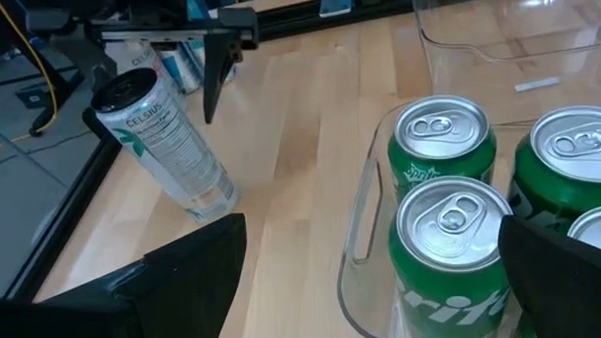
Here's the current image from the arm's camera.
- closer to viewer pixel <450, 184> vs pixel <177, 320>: pixel <177, 320>
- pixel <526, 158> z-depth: 19 centimeters
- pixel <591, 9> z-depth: 43 centimeters
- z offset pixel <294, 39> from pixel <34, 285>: 20 centimeters
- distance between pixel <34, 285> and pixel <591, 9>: 72 centimeters
